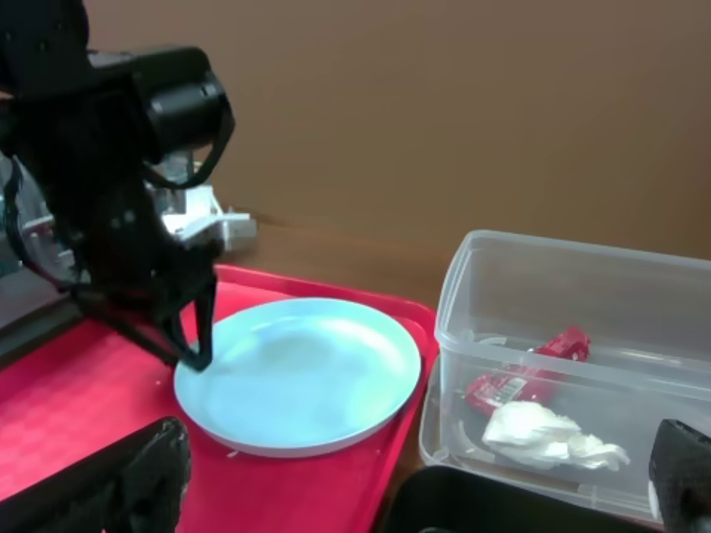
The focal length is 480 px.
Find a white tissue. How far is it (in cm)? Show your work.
Position in the image: (532, 436)
Endpoints: (491, 415), (600, 467)
Apparent span = √((600 - 491)² + (467 - 415)²) = 121 px
Real span ≈ 7.1 cm
Distance from the camera = focal length · real span / apparent span = 480 · 7.1 / 121 = 28.2 cm
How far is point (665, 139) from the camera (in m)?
0.525
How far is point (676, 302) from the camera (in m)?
0.410
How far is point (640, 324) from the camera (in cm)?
42.6
